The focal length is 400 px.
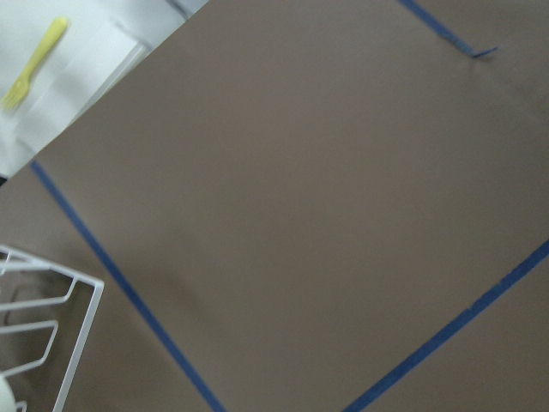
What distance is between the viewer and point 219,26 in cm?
41.1

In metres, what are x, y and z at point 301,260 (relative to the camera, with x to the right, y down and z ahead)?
(0.024, 0.047, 0.362)

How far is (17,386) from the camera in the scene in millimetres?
384

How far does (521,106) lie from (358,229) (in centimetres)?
18.0

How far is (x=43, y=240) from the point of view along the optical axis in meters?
0.407

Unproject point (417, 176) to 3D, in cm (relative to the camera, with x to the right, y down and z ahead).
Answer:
(12.7, -2.9, 35.6)

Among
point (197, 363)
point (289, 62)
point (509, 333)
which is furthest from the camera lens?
point (289, 62)

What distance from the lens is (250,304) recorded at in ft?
1.191

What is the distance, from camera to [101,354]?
0.379 m

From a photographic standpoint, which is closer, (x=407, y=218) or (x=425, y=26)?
(x=407, y=218)

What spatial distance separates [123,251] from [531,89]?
405mm

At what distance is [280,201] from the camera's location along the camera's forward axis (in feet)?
1.224

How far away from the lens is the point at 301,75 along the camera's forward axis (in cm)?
38.8

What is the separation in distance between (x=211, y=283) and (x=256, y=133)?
149 mm

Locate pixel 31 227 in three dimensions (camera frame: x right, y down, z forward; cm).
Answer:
(-25.2, 2.0, 41.2)

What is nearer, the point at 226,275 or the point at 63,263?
the point at 226,275

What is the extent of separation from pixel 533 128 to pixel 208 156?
295 mm

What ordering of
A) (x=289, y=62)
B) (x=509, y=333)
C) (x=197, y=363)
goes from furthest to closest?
(x=289, y=62) → (x=197, y=363) → (x=509, y=333)

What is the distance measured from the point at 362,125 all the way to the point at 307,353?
0.211 meters

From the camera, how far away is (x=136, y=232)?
1.286 feet

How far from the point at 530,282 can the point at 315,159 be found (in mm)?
209

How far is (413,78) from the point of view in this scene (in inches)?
14.58

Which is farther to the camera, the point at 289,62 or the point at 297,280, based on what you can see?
the point at 289,62
